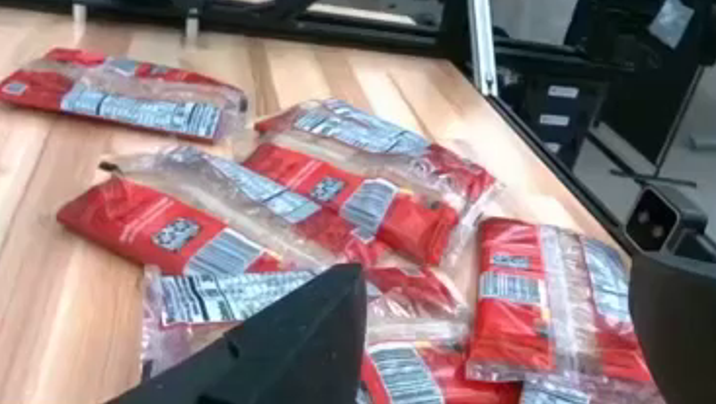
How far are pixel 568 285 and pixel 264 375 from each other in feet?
1.11

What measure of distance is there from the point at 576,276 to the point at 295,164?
20.5 cm

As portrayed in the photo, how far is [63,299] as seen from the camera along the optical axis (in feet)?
1.14

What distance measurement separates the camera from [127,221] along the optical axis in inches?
14.62

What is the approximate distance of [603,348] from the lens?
33.9 centimetres

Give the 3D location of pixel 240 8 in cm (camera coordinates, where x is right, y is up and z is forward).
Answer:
(-12.7, 21.3, 70.9)

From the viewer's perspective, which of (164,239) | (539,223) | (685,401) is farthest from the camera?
(539,223)

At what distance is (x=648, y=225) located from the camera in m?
0.45

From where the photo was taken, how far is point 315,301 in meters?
0.09

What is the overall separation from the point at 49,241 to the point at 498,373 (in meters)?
0.27

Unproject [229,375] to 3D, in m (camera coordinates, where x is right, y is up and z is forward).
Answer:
(-0.013, -0.018, 0.069)

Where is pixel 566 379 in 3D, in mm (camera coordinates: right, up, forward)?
(110, -93, 324)

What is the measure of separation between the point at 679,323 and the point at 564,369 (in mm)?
263

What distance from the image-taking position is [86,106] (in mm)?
488

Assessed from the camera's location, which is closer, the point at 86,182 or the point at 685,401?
the point at 685,401

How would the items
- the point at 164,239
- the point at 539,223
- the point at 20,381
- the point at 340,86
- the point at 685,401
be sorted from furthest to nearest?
the point at 340,86
the point at 539,223
the point at 164,239
the point at 20,381
the point at 685,401

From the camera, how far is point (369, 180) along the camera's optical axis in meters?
0.44

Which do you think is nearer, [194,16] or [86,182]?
[86,182]

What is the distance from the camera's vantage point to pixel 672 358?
84 millimetres

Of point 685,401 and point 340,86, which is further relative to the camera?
point 340,86

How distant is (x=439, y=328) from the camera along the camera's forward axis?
0.34m

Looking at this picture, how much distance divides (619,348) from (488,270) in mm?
87

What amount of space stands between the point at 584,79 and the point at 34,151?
0.65 m
